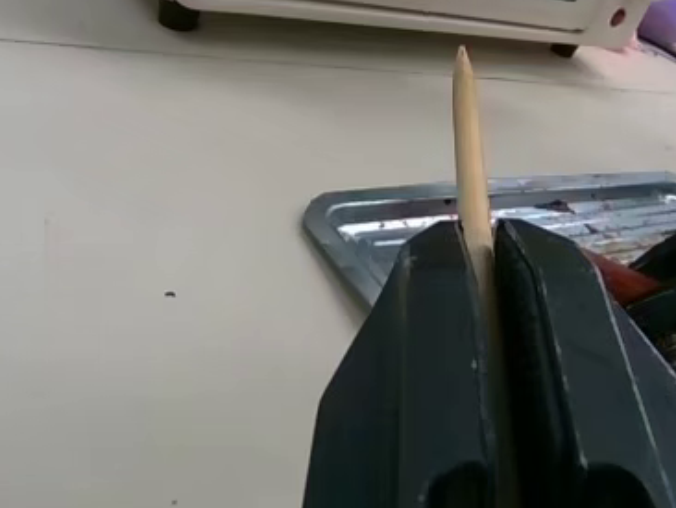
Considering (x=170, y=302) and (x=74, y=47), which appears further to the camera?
(x=74, y=47)

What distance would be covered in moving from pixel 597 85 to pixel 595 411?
45.4 cm

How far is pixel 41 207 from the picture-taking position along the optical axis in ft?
0.72

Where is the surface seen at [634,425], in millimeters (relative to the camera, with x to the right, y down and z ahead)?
(25, 15, 61)

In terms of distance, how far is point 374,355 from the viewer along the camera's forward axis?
0.231 feet

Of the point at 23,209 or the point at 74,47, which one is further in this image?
the point at 74,47

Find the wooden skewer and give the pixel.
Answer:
(468, 154)

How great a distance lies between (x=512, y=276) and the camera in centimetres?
8.1

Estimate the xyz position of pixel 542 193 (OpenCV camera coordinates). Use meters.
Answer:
(0.087, -0.026, 0.305)

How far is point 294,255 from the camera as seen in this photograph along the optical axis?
235 millimetres

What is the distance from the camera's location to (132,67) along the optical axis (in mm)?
299

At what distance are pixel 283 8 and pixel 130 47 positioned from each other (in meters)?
0.07

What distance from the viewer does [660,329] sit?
230mm

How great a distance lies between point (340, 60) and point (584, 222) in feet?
0.49

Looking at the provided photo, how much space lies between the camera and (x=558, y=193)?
1.021 feet

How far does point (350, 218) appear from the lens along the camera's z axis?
251mm

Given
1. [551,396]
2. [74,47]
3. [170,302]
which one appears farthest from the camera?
[74,47]

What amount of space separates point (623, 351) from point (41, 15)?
305 millimetres
